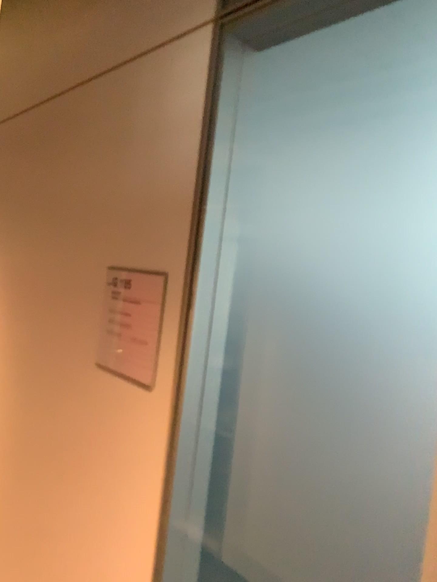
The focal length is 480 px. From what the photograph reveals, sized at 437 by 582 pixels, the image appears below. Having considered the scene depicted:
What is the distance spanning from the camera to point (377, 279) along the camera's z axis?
67 cm

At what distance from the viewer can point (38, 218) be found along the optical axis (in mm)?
1348

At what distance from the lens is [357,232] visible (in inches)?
27.6

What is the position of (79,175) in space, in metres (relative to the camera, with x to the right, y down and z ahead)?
(-0.33, -0.27, 1.17)

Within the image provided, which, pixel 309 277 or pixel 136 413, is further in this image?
pixel 136 413

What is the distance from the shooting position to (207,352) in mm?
847

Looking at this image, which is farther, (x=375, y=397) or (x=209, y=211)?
(x=209, y=211)

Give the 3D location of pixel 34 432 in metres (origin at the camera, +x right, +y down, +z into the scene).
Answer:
(-0.48, 0.38, 1.26)

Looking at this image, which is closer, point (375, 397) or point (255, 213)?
point (375, 397)

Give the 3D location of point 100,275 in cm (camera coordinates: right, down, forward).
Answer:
(-26, -2, 105)

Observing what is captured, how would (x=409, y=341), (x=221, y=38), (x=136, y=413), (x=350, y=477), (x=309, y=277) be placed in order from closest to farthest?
(x=409, y=341), (x=350, y=477), (x=309, y=277), (x=221, y=38), (x=136, y=413)

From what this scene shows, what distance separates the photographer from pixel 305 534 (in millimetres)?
727

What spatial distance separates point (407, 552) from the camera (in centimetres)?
61

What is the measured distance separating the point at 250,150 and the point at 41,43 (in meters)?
0.93

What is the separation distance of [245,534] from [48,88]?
4.07ft

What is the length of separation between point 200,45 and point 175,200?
273 millimetres

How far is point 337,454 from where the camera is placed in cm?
70

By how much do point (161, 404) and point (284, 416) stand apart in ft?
0.72

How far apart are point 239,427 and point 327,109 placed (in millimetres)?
554

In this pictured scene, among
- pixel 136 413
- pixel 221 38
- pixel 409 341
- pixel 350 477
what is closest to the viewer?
pixel 409 341

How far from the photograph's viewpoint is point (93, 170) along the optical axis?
1117 mm

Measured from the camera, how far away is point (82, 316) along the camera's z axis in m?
1.10

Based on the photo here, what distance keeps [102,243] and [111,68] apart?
401 mm
